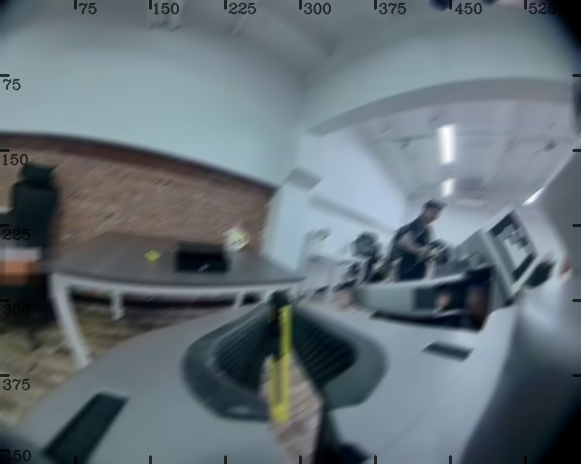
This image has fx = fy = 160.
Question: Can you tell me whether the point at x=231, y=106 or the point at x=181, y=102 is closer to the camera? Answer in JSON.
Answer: {"result": "point at x=181, y=102"}

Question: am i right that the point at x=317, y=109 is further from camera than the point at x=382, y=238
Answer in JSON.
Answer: {"result": false}

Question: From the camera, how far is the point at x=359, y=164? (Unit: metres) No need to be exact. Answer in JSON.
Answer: {"result_m": 2.6}

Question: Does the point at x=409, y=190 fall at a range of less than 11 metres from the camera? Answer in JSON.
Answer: {"result": true}

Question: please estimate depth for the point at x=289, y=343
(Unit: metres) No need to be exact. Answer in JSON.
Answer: {"result_m": 0.1}

